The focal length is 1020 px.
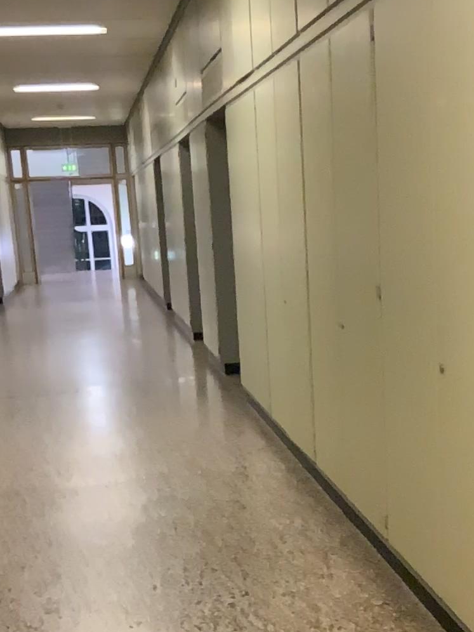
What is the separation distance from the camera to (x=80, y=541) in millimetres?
4631

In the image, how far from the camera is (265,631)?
140 inches

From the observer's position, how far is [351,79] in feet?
13.2

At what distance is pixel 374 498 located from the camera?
13.5ft

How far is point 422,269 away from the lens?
10.9 ft

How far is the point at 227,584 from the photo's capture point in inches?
158

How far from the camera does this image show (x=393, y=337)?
3.70m

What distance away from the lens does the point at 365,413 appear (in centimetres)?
417

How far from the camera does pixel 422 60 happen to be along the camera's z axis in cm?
321
